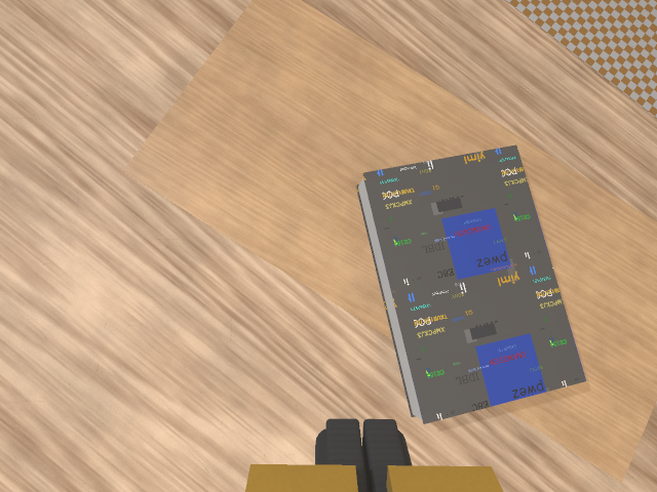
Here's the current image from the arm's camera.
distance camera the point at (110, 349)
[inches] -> 15.2 inches
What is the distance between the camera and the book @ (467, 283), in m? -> 0.393 meters
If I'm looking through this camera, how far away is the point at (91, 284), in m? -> 0.394 meters
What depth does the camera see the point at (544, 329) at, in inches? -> 15.5 inches
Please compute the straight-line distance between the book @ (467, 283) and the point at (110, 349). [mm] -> 283 millimeters
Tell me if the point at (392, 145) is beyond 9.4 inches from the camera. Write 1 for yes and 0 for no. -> 1
